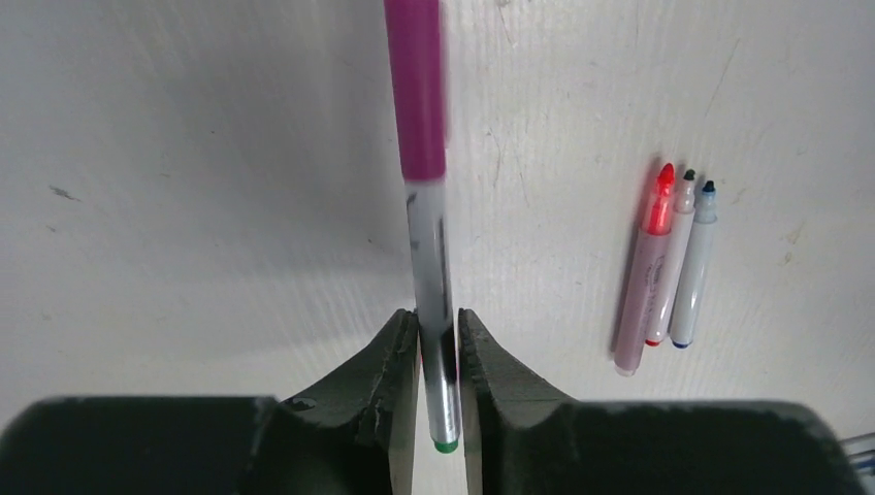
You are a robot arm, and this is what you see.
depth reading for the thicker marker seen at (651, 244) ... 6.6 inches
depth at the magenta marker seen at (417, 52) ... 3.8 inches
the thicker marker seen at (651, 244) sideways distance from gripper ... right: 3.1 inches
